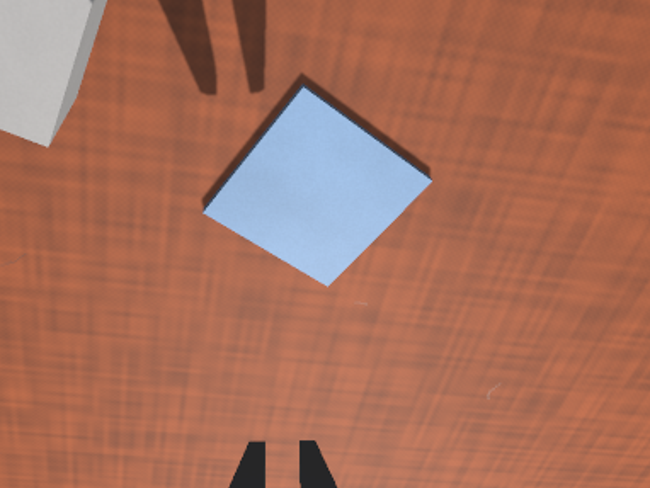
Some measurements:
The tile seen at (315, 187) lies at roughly 0.18 metres from the camera.
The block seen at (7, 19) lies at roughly 0.12 metres from the camera.
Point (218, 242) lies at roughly 0.19 metres from the camera.
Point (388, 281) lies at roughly 0.21 metres from the camera.
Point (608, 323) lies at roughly 0.22 metres from the camera.
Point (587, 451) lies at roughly 0.26 metres from the camera.
